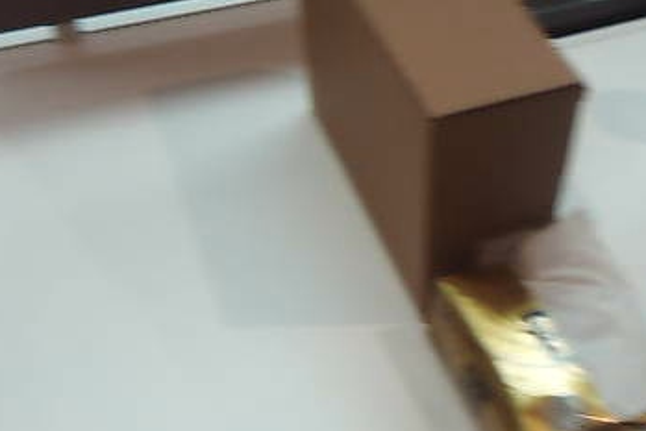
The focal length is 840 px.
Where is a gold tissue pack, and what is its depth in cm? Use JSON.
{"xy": [578, 415], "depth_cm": 44.5}
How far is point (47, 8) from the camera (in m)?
0.700
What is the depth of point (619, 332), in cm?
48.7
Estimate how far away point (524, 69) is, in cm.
44.9
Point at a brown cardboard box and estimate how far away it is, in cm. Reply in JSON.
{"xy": [445, 98], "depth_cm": 43.3}
